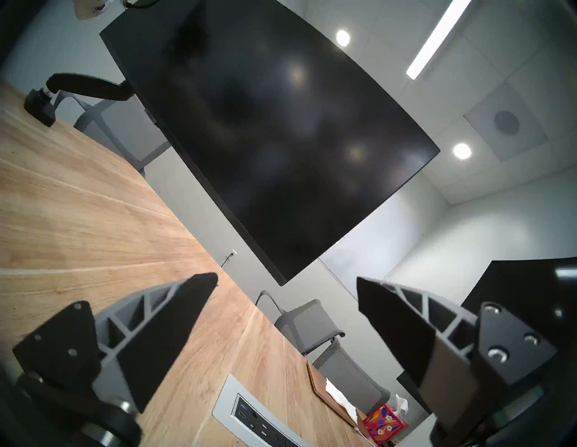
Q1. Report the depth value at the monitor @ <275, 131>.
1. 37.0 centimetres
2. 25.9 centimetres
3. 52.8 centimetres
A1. 1.

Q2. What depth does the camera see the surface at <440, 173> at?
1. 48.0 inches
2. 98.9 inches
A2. 2.

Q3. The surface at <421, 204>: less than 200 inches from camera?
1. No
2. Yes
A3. 2.

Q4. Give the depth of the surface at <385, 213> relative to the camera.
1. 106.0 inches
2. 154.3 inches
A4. 1.

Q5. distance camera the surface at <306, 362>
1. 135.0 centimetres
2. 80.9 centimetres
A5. 2.

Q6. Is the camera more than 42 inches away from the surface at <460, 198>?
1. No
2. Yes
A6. 2.

